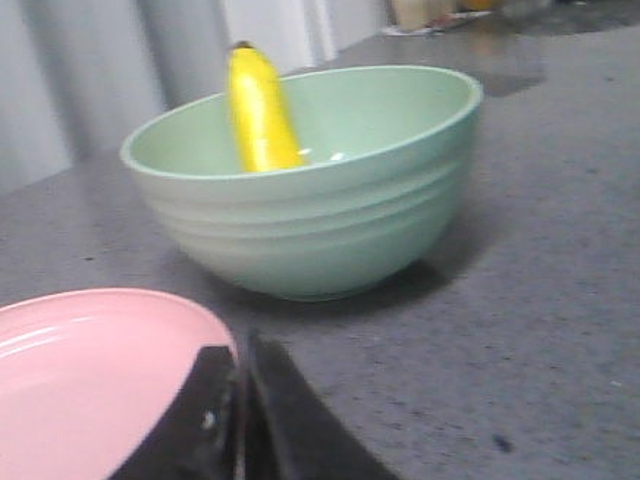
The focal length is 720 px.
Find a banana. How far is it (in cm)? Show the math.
Location: (267, 143)
Edge pixels: (230, 115), (284, 99)
Apparent span = sqrt((284 - 230)**2 + (115 - 99)**2) = 56 px
True span ~ 3.6 cm
Distance from the camera = focal length * true span / apparent span = 720 * 3.6 / 56 = 46.3 cm
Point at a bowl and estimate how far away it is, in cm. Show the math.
Location: (319, 231)
Edge pixels: (161, 223), (470, 151)
Apparent span = sqrt((470 - 161)**2 + (223 - 151)**2) = 317 px
True span ~ 15.5 cm
Distance from the camera = focal length * true span / apparent span = 720 * 15.5 / 317 = 35.2 cm
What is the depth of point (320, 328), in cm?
37.1
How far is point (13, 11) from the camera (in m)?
0.72
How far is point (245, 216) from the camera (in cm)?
32.9
